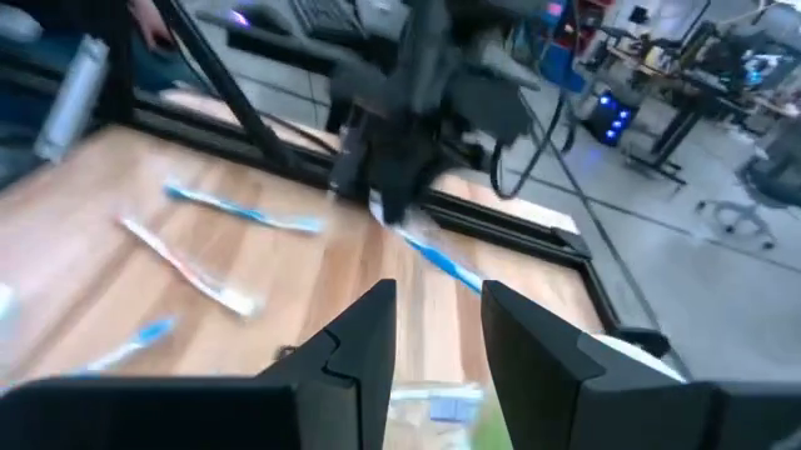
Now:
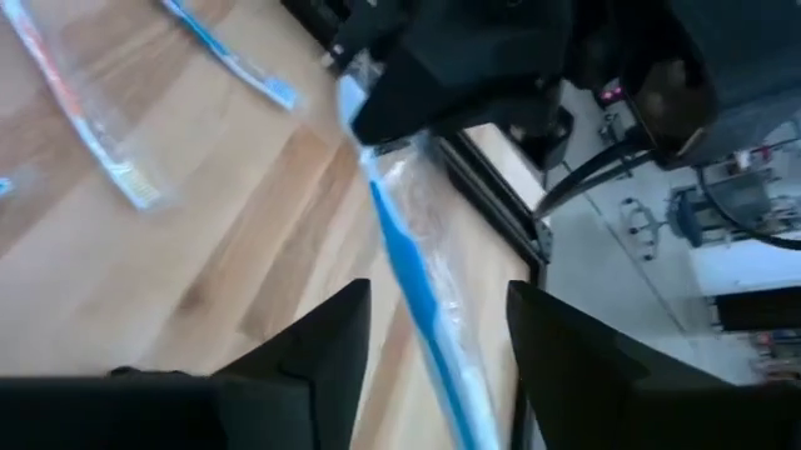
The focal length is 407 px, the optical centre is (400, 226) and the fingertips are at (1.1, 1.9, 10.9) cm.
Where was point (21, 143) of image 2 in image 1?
[171, 302]
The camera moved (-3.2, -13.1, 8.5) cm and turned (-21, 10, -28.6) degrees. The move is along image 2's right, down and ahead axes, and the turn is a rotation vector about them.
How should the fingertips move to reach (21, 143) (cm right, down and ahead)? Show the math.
Same point in image 1: (171, 302)
Lens distortion: small
Corrected for the turn = (171, 302) rotated by (21, -10, 28.6) degrees = (81, -6)
Shift in y = -6 - 143 = -149 px
Pixels from centre = -6 - 226 = -232 px
Depth = (focal length * move down - pixels from centre * move ahead) / shift = (407 * (-13.1) - (-232) * 8.5) / (-149) = (-5331.7 - (-1972)) / (-149) = -3359.7 / (-149) = 22.5 cm
Right of the camera ≈ -21.2 cm
Down from the camera ≈ -4.7 cm
Offset = (right, down, depth) - fingertips = (-21.2, -4.7, 22.5) - (1.1, 1.9, 10.9) = (-22.3, -6.6, 11.6) cm
Between the fingers? no
